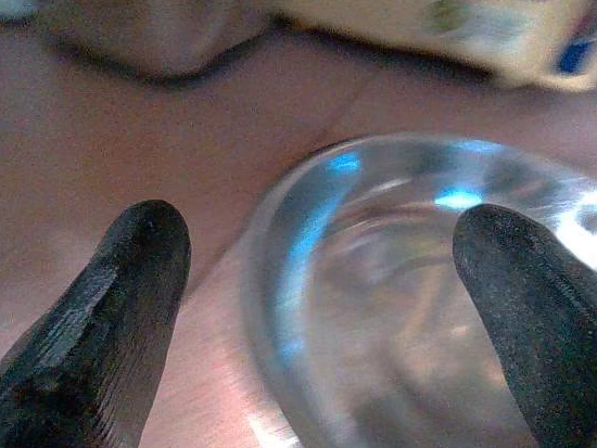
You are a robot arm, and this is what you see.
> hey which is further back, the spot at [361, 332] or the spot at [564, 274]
The spot at [361, 332].
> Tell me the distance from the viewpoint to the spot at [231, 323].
0.145 meters.
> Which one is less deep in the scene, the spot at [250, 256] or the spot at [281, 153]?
The spot at [250, 256].
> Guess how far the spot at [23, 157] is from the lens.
0.199 meters.
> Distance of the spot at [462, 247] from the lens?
0.102 meters.
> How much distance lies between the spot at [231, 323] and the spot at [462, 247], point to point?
0.078 meters.
